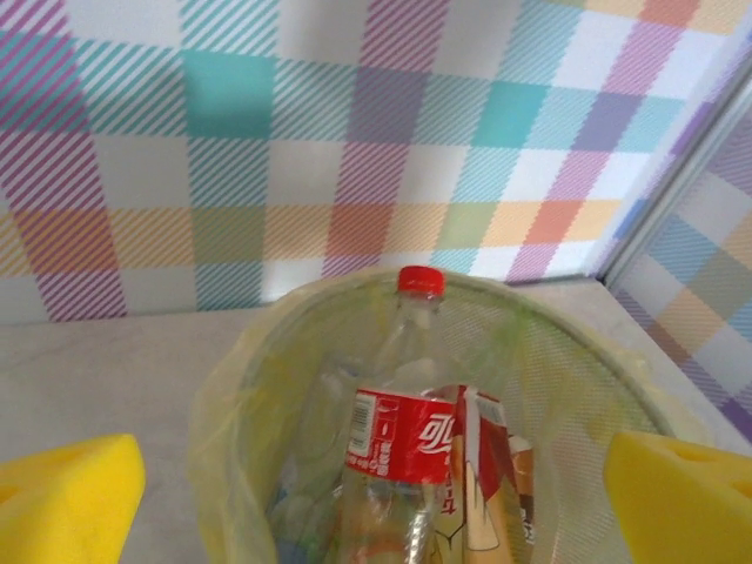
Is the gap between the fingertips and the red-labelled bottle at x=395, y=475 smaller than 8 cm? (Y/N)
N
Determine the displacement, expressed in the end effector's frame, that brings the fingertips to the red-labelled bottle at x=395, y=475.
right 1.4 cm, down 13.5 cm, forward 11.5 cm
